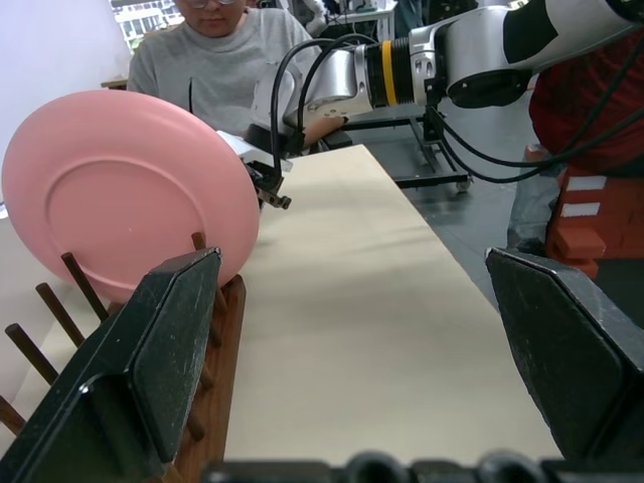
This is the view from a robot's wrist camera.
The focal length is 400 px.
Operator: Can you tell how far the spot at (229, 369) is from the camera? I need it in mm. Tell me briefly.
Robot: Roughly 304 mm from the viewpoint.
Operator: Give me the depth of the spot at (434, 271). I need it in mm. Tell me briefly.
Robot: Approximately 383 mm.
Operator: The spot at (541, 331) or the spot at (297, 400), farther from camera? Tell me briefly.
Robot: The spot at (297, 400), it's more distant.
